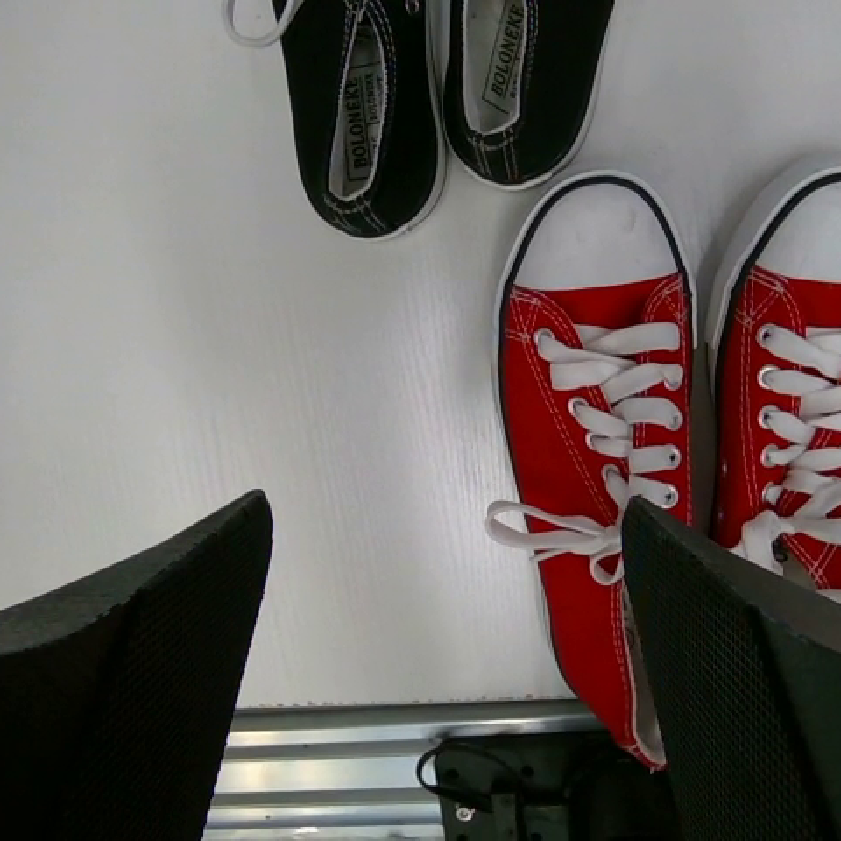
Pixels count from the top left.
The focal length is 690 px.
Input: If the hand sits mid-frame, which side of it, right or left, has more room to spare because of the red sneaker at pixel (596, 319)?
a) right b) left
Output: b)
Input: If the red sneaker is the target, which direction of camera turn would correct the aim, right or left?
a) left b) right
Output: b)
